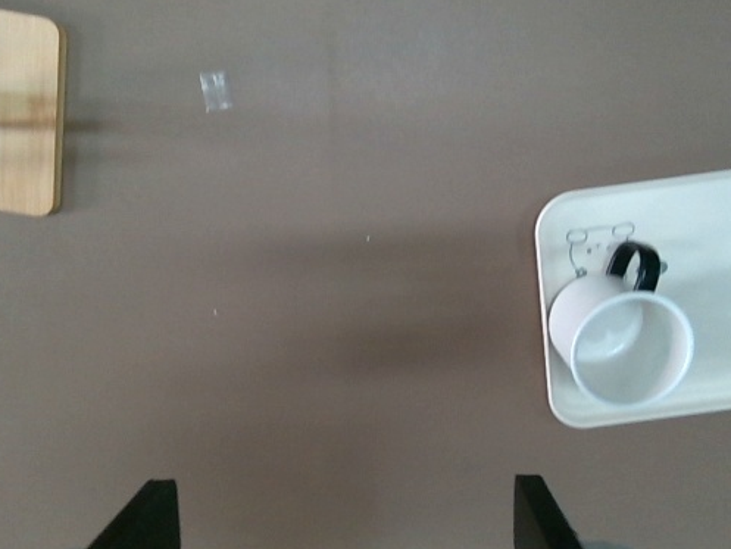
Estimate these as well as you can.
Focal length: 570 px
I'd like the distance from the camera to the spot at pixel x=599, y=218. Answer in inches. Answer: 19.0
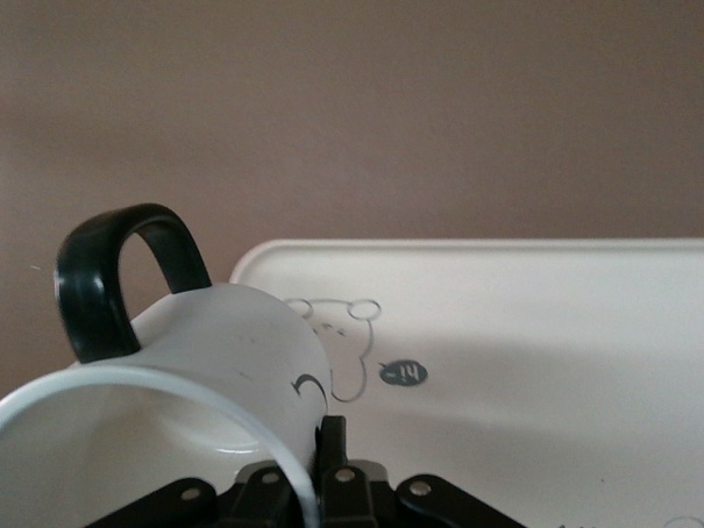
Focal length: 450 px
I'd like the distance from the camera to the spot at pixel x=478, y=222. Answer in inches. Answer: 10.4
